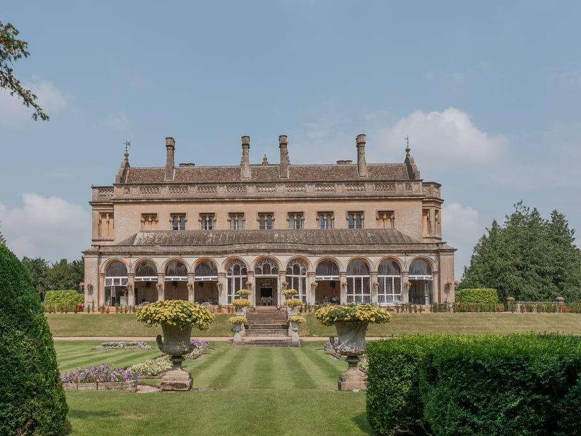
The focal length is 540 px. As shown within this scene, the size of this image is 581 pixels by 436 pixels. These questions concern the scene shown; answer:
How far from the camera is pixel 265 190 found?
49.5 meters

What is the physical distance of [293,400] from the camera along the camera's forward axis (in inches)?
472

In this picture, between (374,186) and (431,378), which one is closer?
(431,378)

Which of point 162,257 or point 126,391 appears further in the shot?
point 162,257

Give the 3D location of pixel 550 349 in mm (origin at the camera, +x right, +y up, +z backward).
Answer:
(3304, -1668, -6882)

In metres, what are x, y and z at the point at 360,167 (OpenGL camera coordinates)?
(6.81, 4.93, -52.38)

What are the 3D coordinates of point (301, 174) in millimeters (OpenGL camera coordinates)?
(1069, 4327, -53261)

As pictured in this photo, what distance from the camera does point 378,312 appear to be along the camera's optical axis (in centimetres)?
1552

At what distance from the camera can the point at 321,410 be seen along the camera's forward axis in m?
11.2

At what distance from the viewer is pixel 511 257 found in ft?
168

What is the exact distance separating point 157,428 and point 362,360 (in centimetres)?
1104

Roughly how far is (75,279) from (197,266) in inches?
1144

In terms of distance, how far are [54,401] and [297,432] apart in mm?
4130

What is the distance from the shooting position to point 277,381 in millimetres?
16091

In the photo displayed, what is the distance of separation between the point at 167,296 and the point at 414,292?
21.2 m

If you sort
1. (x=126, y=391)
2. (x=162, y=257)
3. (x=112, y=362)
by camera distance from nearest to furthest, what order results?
1. (x=126, y=391)
2. (x=112, y=362)
3. (x=162, y=257)

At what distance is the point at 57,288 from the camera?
6550 cm

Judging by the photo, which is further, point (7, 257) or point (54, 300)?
point (54, 300)

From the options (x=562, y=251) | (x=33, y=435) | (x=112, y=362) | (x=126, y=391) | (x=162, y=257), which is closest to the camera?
(x=33, y=435)

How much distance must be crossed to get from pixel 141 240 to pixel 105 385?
3383cm

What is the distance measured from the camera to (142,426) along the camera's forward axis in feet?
32.3

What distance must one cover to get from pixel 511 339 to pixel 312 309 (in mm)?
29624

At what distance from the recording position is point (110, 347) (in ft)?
86.5
